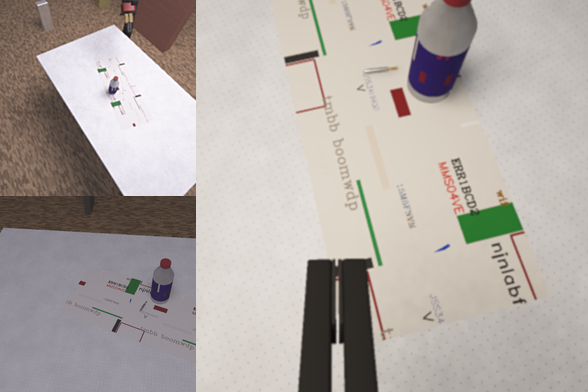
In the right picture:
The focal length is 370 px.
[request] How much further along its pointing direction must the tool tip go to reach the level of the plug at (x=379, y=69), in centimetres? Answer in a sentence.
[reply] To be level with the plug at (x=379, y=69), the gripper must still advance 38.1 cm.
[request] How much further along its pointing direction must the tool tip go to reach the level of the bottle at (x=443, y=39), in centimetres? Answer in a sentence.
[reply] To be level with the bottle at (x=443, y=39), the gripper must still advance 28.1 cm.
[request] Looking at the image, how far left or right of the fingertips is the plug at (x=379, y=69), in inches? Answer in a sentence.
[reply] Taken left-right from the claw, the plug at (x=379, y=69) is located 2.3 in to the right.
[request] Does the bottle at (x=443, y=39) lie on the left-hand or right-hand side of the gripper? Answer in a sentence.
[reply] With the gripper as reference, the bottle at (x=443, y=39) sits to the right.
